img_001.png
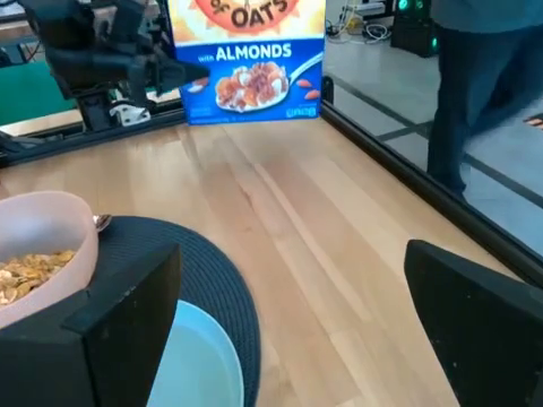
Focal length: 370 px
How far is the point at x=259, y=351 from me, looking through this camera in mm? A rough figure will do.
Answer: Around 314 mm.
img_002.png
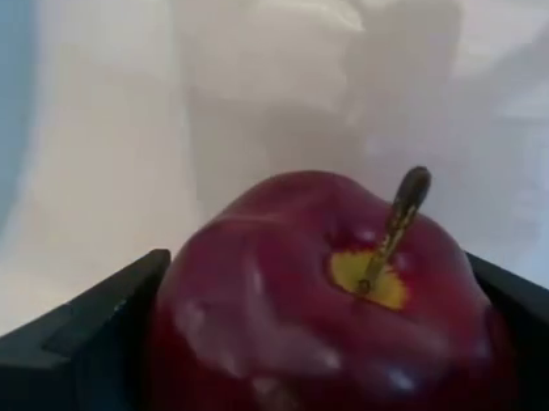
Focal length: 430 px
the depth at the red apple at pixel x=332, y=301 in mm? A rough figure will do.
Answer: Around 67 mm.
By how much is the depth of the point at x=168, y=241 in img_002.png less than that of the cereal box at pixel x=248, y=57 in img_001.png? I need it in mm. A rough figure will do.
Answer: 340 mm.
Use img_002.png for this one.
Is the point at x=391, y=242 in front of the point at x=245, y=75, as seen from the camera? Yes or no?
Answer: Yes.
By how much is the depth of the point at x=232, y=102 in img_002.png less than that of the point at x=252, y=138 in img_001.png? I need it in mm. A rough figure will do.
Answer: 473 mm.
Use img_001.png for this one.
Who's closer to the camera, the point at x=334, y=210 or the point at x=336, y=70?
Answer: The point at x=334, y=210.
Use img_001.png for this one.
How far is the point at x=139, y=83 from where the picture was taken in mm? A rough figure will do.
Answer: Around 435 mm.
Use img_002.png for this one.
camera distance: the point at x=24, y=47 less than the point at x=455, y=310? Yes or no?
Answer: No.
